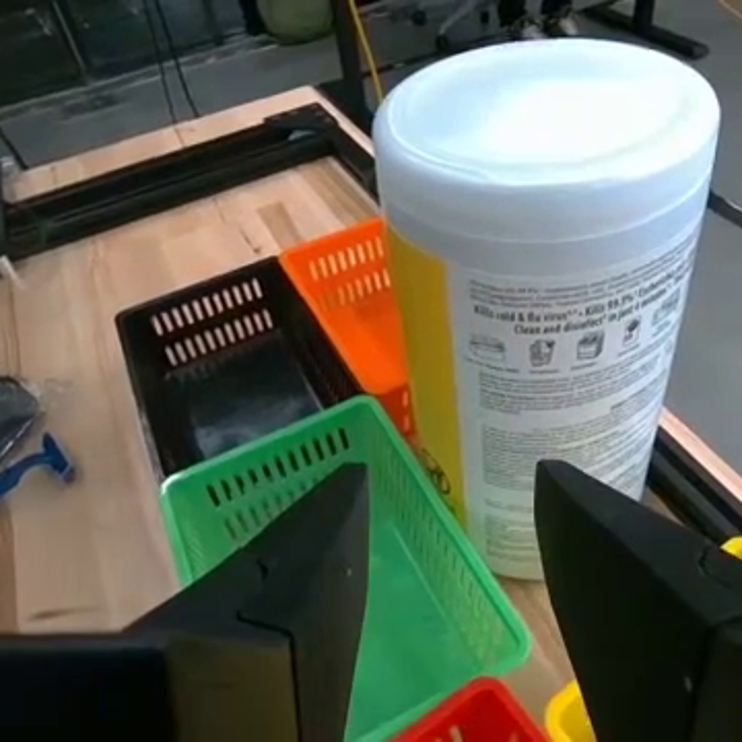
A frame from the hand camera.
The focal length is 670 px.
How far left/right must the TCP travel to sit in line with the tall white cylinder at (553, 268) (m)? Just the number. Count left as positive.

-0.03

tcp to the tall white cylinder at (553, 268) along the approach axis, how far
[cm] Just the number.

9

